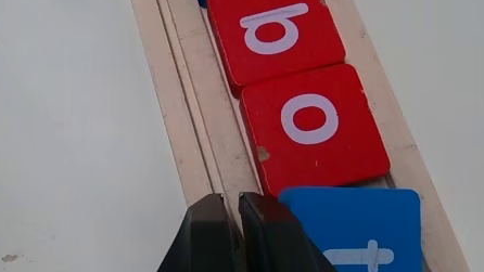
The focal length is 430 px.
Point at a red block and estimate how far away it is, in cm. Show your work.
Location: (314, 134)
Opposite edges: (253, 147), (371, 115)
Apparent size = √((371 − 253)² + (147 − 115)²) = 122 px
Real size ≈ 3.2 cm
Depth = focal length × real size / apparent size = 430 × 3.2 / 122 = 11.3 cm
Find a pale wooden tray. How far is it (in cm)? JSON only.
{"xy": [212, 152], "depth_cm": 11.8}
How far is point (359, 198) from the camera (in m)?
0.10
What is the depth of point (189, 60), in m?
0.12
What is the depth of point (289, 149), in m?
0.11
